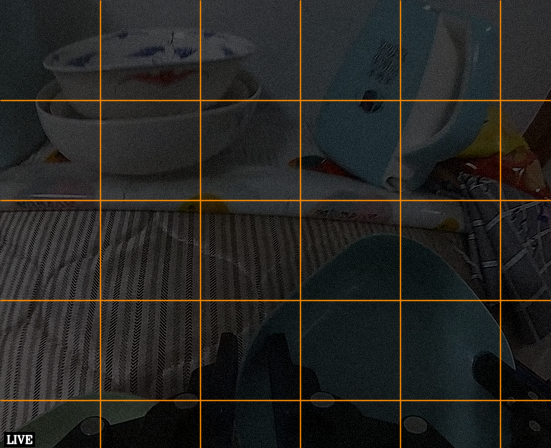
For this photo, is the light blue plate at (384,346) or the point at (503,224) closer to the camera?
the light blue plate at (384,346)
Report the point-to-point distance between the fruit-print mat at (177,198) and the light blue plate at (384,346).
17.1 cm
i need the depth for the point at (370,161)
28.9 cm
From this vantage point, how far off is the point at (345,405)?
7.2 cm
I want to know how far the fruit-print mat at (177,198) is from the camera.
21.7 cm
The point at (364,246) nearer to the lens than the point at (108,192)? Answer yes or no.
yes
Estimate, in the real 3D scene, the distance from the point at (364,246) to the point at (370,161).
16.9 cm
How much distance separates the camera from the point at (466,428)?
11.5 cm
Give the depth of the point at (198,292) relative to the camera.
19.0 cm
